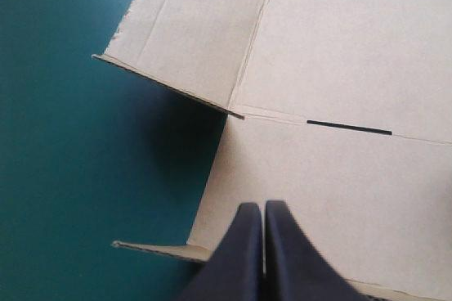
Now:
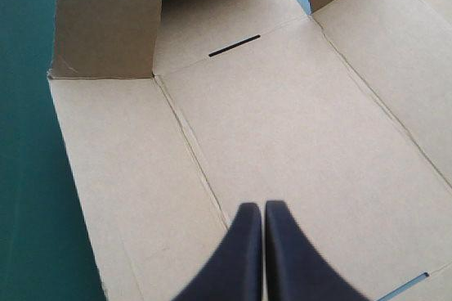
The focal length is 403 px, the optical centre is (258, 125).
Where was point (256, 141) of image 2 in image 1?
[278, 126]
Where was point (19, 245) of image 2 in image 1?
out of view
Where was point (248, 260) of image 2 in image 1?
on the gripper
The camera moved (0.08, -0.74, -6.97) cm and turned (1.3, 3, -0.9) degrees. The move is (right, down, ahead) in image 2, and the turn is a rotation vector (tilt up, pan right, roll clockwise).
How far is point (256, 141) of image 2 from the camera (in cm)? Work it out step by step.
In image 1: (278, 126)
Lens distortion: small
Corrected for the turn = (278, 126) rotated by (-1.3, -3, 0.9) degrees = (257, 135)
Disparity in y = 135 - 141 = -6 px, too small to triangulate
Estimated depth ≈ 36.0 cm
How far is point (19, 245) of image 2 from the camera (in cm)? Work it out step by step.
In image 1: out of view, so can't triangulate
Estimated depth ≈ 32.7 cm
